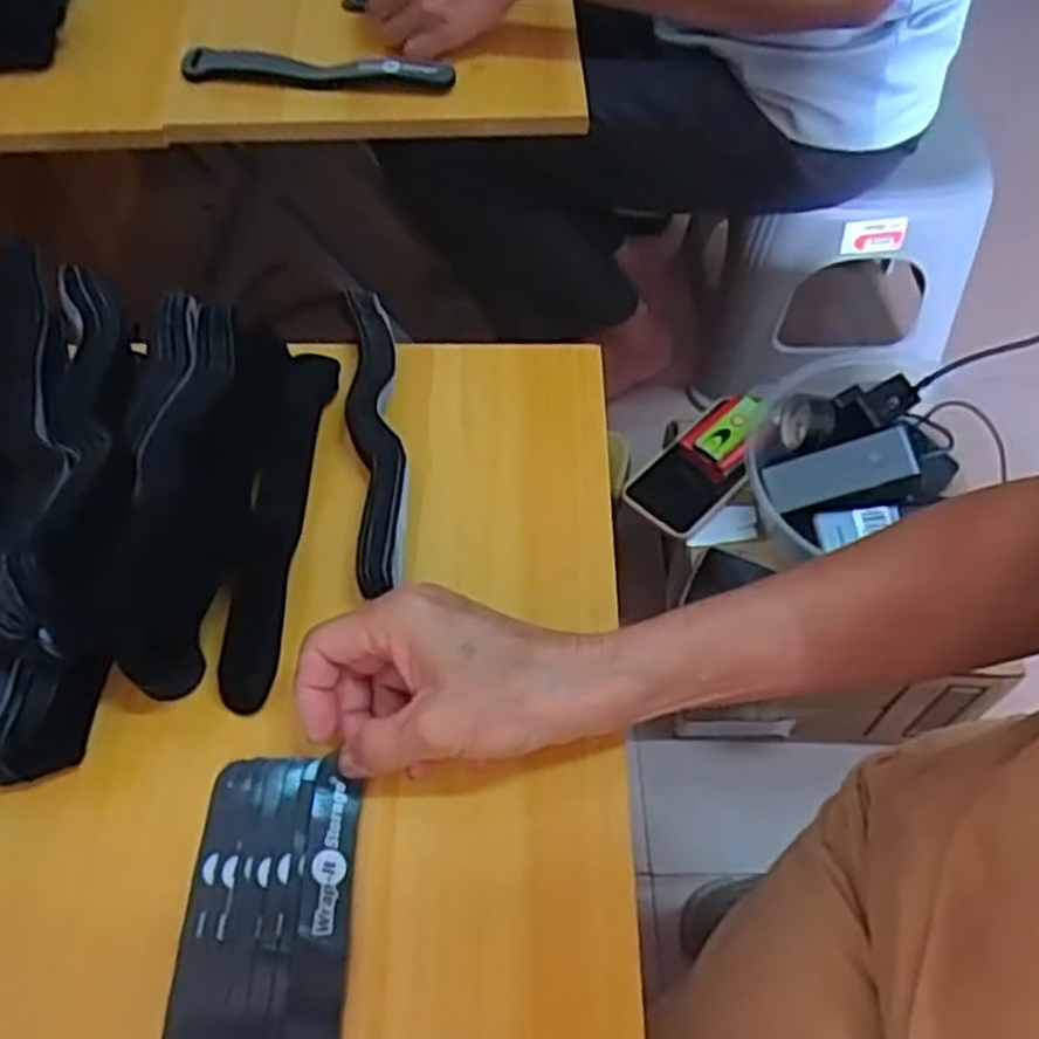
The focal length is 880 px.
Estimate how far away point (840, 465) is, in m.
0.746
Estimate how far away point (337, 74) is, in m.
0.633
